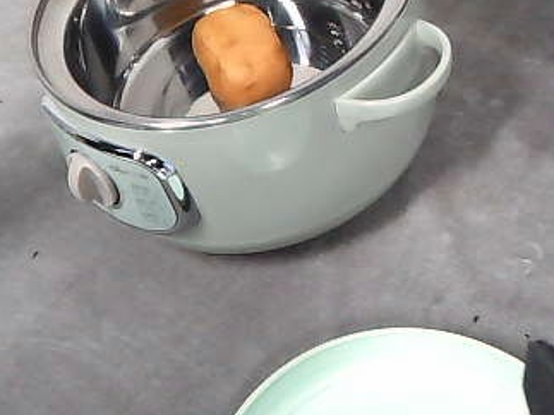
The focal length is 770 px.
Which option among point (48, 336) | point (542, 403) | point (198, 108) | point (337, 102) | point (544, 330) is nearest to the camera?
point (542, 403)

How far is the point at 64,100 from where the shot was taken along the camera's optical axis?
43.2 centimetres

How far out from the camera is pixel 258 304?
0.478 metres

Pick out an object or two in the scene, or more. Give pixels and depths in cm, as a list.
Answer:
- potato (240, 57): 47.5 cm

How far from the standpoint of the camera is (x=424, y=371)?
41.6 centimetres

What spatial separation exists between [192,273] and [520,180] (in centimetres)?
21.6

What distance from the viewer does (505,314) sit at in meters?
0.440

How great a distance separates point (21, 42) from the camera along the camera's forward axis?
69.9cm

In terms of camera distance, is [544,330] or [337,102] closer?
[337,102]

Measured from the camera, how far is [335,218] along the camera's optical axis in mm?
465

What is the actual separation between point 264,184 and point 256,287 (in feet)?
0.289

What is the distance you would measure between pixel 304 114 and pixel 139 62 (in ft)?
0.634

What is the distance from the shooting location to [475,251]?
46.8 cm

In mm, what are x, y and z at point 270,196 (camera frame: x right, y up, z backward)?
(-4, 6, -431)

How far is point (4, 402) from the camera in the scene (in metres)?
0.473

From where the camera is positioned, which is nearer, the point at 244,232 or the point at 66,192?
the point at 244,232

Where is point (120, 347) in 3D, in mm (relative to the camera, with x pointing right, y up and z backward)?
(-96, -86, -479)

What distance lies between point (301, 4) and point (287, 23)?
1.8 centimetres
